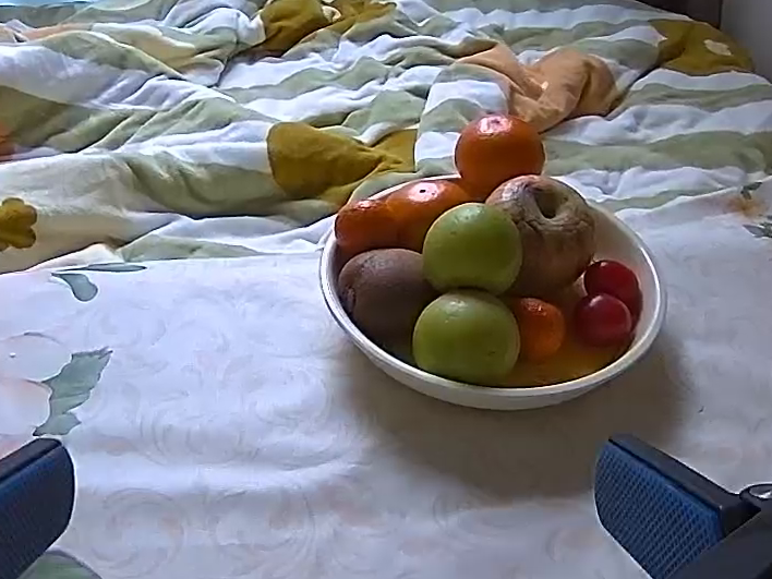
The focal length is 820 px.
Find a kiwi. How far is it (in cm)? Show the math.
Location: (384, 285)
Opposite edges: (364, 334), (403, 250)
Apparent size = sqrt((403 - 364)^2 + (334 - 250)^2) = 93 px
Actual size: about 5.1 cm
Distance = focal length * actual size / apparent size = 820 * 5.1 / 93 = 45.0 cm
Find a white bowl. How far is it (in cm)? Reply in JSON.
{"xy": [646, 339], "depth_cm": 40.0}
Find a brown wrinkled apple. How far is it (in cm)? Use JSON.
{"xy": [553, 230], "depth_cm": 43.7}
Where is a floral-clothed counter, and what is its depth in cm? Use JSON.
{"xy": [248, 481], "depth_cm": 38.1}
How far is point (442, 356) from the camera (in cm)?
39.2
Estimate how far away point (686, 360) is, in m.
0.437
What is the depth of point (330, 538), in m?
0.355
